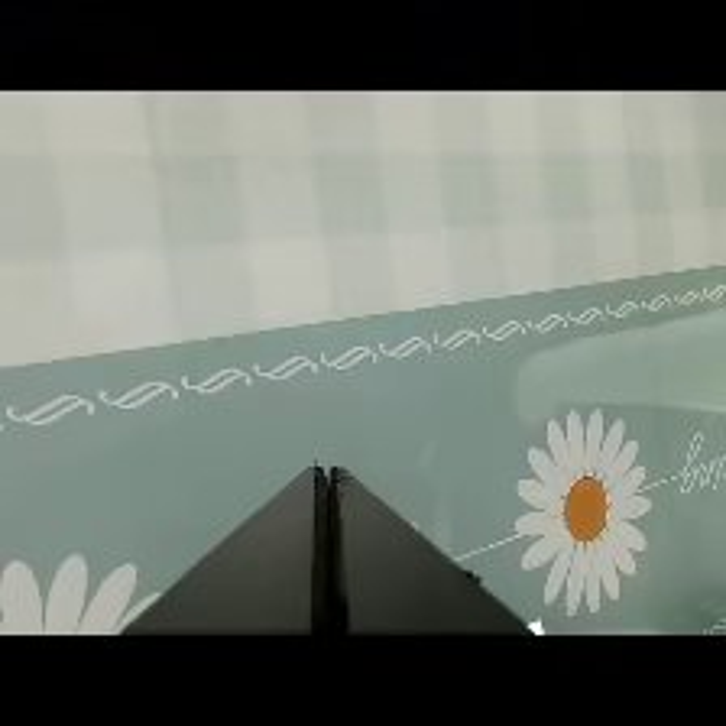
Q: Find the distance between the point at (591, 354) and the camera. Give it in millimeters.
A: Approximately 459 mm.
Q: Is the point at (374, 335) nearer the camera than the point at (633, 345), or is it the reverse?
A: The point at (374, 335).
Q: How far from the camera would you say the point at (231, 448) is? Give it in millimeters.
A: Approximately 333 mm.
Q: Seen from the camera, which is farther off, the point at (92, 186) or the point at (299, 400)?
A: The point at (299, 400).
